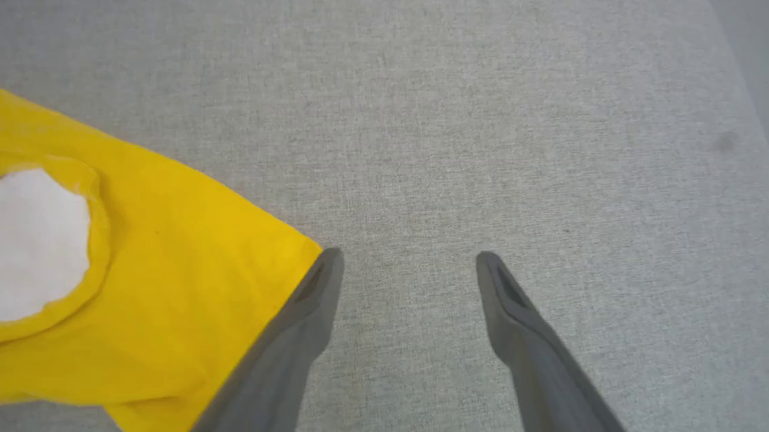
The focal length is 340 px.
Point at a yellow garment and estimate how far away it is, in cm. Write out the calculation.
Position in the image: (131, 346)
Endpoints: (43, 399), (145, 150)
Apparent size = √((145 − 43)² + (399 − 150)²) = 269 px
Real size ≈ 10.9 cm
Distance from the camera = focal length × real size / apparent size = 340 × 10.9 / 269 = 13.8 cm
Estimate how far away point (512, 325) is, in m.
0.083
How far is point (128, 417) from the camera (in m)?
0.129
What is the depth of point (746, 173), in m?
0.194
